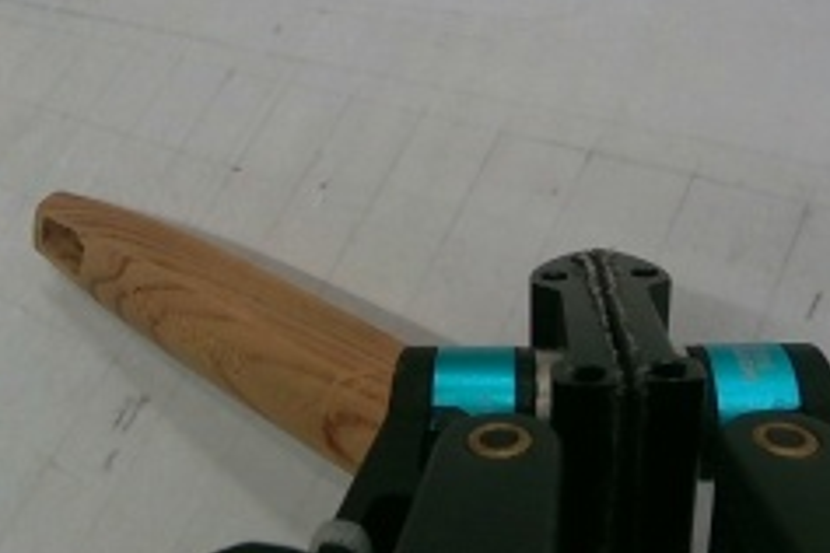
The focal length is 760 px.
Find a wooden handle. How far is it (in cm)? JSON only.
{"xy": [208, 306], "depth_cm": 13.7}
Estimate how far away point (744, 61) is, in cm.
13.5
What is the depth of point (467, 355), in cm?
8.6
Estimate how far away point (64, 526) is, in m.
0.14
